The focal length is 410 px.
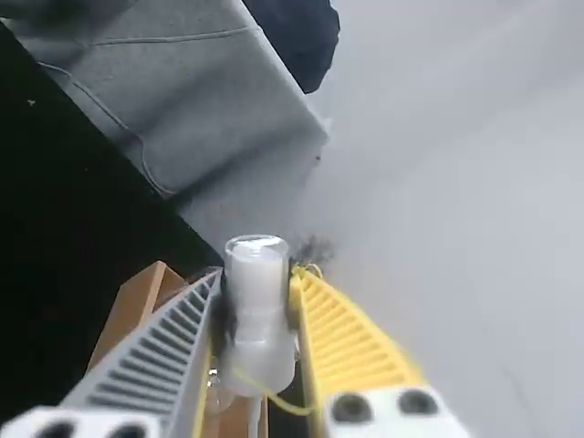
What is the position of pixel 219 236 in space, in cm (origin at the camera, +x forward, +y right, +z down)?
(68.1, -10.4, 3.8)

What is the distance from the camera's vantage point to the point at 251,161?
2.081ft

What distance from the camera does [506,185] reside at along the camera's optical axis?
105.1 cm

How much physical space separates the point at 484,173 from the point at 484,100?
0.241m

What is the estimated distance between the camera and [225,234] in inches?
26.85

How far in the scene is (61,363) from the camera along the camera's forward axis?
29.3 centimetres

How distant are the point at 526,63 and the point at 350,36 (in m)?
0.602

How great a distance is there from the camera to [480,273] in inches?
39.56

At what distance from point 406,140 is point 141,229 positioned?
109.2 centimetres

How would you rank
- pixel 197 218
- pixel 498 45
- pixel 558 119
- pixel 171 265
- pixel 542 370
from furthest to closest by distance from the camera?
pixel 498 45 → pixel 558 119 → pixel 542 370 → pixel 197 218 → pixel 171 265

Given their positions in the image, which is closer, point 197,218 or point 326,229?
point 197,218

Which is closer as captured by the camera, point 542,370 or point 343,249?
point 542,370

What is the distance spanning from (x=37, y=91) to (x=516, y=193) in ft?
3.353

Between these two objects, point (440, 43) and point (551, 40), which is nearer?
point (551, 40)

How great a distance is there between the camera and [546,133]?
1.035m

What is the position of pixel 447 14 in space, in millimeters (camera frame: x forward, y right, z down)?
(1379, 546, -660)

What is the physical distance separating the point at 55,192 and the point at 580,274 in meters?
0.956

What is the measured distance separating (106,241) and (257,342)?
0.319m

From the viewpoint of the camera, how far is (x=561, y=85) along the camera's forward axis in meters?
1.059

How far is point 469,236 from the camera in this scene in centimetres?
106.8

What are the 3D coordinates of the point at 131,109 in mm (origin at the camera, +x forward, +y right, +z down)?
(582, -211, -146)

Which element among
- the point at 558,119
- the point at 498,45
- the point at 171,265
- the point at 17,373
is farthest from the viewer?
the point at 498,45

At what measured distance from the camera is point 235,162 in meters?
0.636
